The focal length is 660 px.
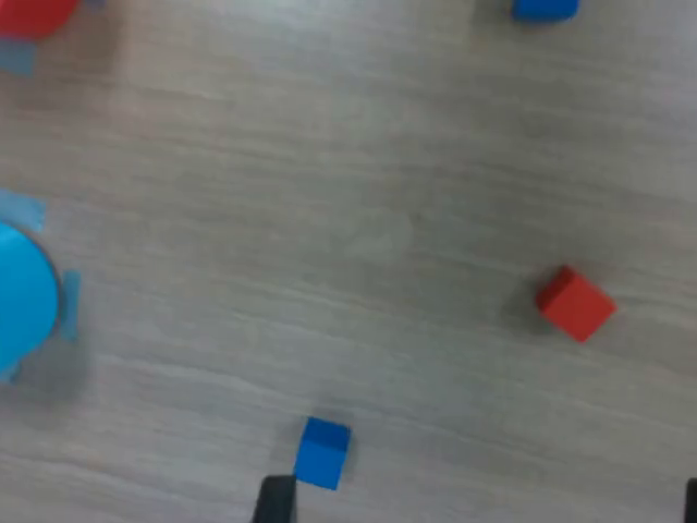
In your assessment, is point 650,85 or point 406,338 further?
point 406,338

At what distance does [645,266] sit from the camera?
1.114 feet

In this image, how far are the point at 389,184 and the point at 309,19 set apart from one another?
90mm

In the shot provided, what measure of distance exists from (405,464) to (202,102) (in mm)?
229

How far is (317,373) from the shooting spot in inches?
14.76

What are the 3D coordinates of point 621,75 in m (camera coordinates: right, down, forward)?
(0.130, -0.089, 0.319)

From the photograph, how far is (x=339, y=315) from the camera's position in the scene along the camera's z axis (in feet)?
1.197

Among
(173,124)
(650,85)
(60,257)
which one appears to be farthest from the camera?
(60,257)

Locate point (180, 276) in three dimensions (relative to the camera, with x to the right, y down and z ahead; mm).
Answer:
(-93, 7, 370)

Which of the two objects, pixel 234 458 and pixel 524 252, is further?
pixel 234 458

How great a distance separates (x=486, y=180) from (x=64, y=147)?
22.4 cm

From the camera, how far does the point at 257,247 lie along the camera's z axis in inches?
14.21

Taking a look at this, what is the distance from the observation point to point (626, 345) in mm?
351

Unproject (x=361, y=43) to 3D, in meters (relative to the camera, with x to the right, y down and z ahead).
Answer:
(0.007, -0.108, 0.329)

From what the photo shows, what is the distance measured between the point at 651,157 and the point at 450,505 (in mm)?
218

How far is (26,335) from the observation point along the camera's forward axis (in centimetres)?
34.7

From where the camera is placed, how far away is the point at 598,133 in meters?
0.326

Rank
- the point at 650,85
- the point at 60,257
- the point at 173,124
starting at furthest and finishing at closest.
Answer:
1. the point at 60,257
2. the point at 173,124
3. the point at 650,85

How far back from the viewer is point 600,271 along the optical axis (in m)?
0.343

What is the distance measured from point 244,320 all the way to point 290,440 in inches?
3.01

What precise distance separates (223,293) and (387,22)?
0.546ft

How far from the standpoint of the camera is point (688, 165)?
1.067 feet

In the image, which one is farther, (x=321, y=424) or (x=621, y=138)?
(x=321, y=424)
